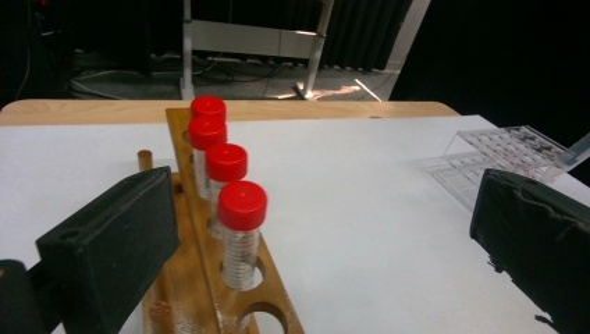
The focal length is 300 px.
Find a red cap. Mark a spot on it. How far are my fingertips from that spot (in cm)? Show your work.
Where the fingertips would meet: pixel (320, 187), depth ≈ 11.4 cm
Red cap: pixel (242, 195), depth ≈ 12.8 cm
Ahead = object depth − fingertip depth = 12.8 − 11.4 = 1.4 cm
Right of the fingertips ≈ -3.2 cm
Down from the fingertips ≈ 0.4 cm
Straight-line distance = √(ahead² + right² + down²) = √(1.4² + (-3.2)² + 0.4²) = 3.5 cm
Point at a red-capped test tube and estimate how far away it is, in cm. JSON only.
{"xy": [208, 128], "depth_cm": 16.0}
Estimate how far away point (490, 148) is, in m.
0.361
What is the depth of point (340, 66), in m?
2.513
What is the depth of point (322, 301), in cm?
24.0
